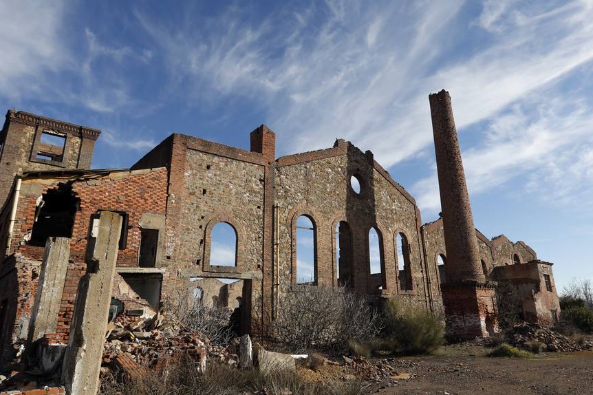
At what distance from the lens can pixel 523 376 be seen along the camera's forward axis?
1081 cm

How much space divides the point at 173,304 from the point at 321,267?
20.6 feet

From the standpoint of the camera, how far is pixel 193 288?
48.0 ft

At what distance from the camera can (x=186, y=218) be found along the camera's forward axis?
1499 cm

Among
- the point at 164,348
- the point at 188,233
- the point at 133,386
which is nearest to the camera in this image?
the point at 133,386

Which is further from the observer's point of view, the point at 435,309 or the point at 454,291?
the point at 435,309

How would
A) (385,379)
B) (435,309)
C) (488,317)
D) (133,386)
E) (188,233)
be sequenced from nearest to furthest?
1. (133,386)
2. (385,379)
3. (188,233)
4. (488,317)
5. (435,309)

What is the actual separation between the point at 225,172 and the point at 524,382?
1111 centimetres

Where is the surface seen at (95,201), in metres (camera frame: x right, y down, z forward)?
(-5.50, 0.09, 12.67)

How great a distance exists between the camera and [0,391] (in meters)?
6.23

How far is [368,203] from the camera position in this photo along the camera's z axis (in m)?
21.1

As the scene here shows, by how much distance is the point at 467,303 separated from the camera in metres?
17.9

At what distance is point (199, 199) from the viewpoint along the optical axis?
611 inches

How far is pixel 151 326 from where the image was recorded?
32.9 ft

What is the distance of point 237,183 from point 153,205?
340 cm

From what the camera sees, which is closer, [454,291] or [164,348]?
[164,348]

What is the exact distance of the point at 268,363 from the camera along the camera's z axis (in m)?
9.63

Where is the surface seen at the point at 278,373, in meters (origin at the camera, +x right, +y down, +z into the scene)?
(-0.31, 3.30, 8.72)

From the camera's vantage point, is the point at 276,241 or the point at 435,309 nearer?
the point at 276,241

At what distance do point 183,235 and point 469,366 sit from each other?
9.40 meters

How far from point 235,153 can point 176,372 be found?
1004 cm

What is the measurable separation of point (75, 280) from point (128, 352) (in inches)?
107

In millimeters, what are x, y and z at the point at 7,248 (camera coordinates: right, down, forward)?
(-7314, 1260, 11835)
